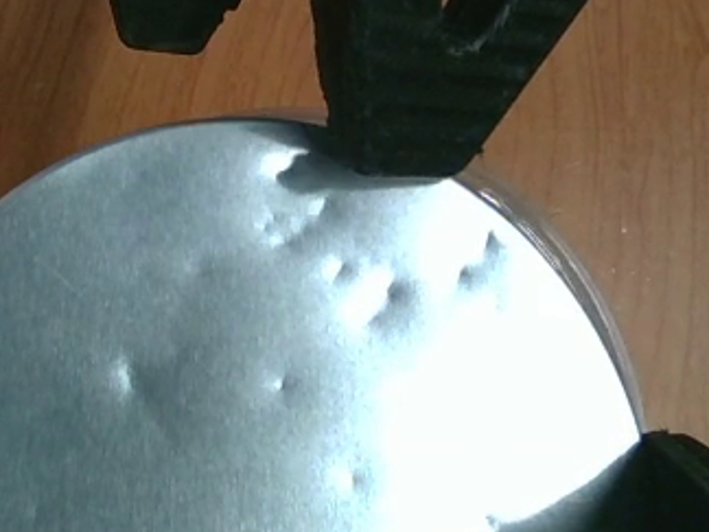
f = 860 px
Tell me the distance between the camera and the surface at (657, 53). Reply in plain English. From where the picture was taken, the surface at (657, 53) is about 23.9 centimeters away.
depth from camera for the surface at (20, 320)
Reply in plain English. The surface at (20, 320) lies at roughly 8.3 centimeters from the camera.
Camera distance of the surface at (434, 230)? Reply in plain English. The camera is separated from the surface at (434, 230) by 9.2 centimeters.
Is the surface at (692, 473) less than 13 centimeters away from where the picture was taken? Yes.
